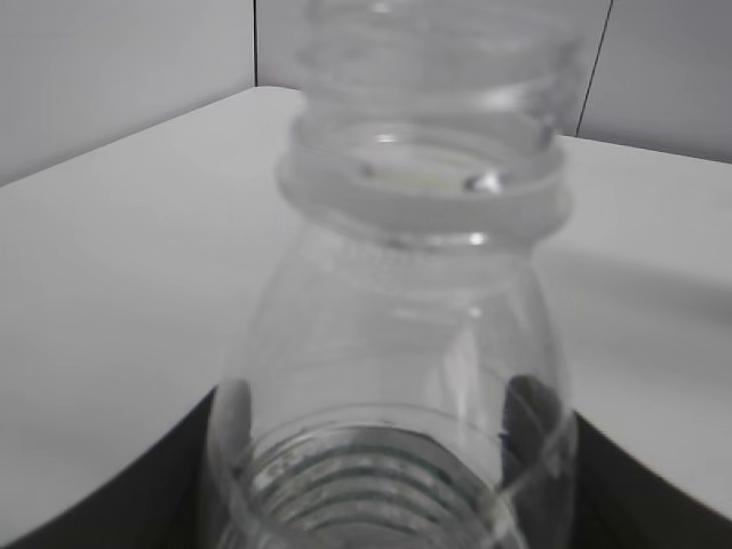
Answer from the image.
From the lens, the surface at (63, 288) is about 12 in away.
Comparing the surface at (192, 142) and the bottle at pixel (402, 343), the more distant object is the surface at (192, 142).
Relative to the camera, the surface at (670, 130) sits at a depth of 23 in.
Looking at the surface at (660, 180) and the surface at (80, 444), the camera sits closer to the surface at (80, 444).
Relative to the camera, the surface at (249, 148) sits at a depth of 20 in.
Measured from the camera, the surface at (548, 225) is 17 in away.
